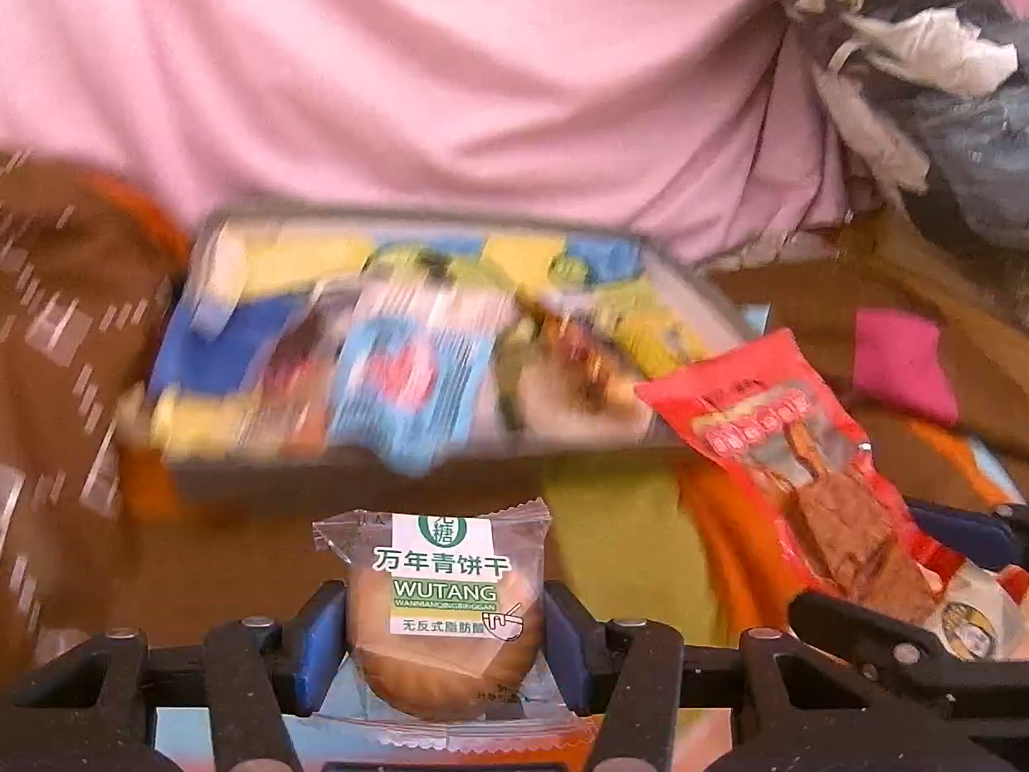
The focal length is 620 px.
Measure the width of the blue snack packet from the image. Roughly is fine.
Close to 6 centimetres.
